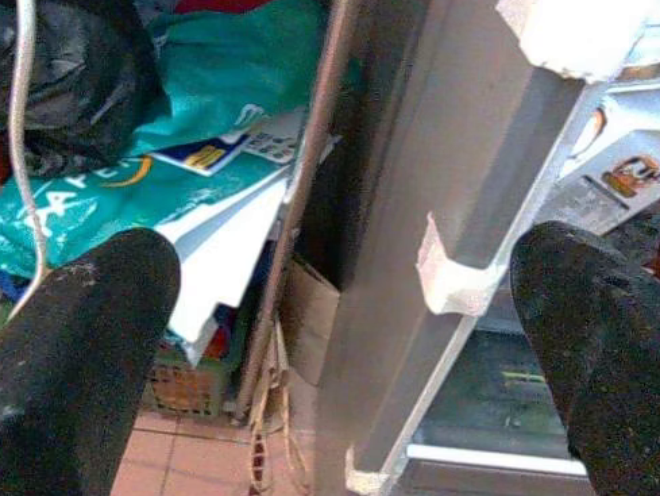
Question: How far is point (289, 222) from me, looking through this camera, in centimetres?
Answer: ~52.7 cm

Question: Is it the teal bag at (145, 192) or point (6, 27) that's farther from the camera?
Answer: the teal bag at (145, 192)

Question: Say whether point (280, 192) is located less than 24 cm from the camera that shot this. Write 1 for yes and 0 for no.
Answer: 0

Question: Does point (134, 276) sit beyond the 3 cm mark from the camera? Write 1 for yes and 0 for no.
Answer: 1

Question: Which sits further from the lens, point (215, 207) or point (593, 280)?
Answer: point (215, 207)

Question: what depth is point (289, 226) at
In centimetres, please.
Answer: ~53.2 cm

